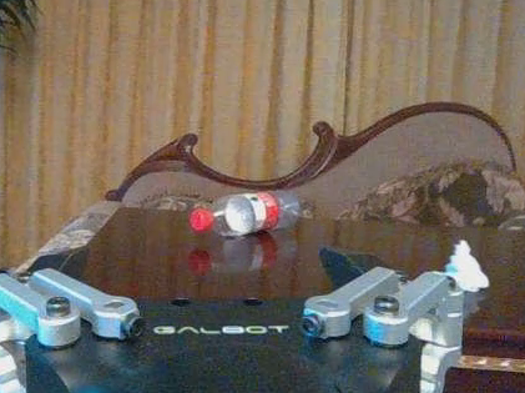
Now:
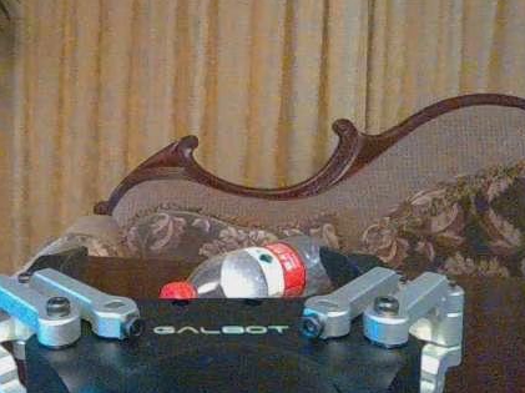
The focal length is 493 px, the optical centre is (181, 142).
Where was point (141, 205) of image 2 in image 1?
[148, 191]
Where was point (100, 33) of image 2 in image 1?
[110, 42]
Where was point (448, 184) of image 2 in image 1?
[407, 177]
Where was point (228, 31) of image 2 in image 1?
[224, 43]
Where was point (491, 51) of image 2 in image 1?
[454, 65]
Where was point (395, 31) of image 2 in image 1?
[371, 46]
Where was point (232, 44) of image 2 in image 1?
[227, 54]
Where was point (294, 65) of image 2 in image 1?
[282, 74]
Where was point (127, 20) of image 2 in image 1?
[135, 31]
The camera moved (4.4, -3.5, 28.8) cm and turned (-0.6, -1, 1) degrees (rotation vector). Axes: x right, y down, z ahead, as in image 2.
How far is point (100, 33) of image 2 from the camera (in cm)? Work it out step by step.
Same point in image 1: (110, 42)
Lens distortion: small
With the camera's turn undone = (110, 42) rotated by (0.6, 1, -1) degrees = (117, 38)
Parallax in x = 117 - 100 = 17 px
Pixels from centre = 117 - 181 = -64 px
Depth = (focal length * move right - pixels from centre * move ahead) / parallax = (493 * 4.4 - (-64) * 28.8) / 17 = (2169.2 - (-1843.2)) / 17 = 4012.4 / 17 = 236.0 cm
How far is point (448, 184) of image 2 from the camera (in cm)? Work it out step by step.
Same point in image 1: (407, 177)
Lens distortion: small
With the camera's turn undone = (407, 177) rotated by (0.6, 1, -1) degrees = (418, 168)
Parallax in x = 418 - 448 = -30 px
Pixels from centre = 418 - 181 = 237 px
Depth = (focal length * move right - pixels from centre * move ahead) / parallax = (493 * 4.4 - 237 * 28.8) / (-30) = (2169.2 - 6825.6) / (-30) = -4656.4 / (-30) = 155.2 cm
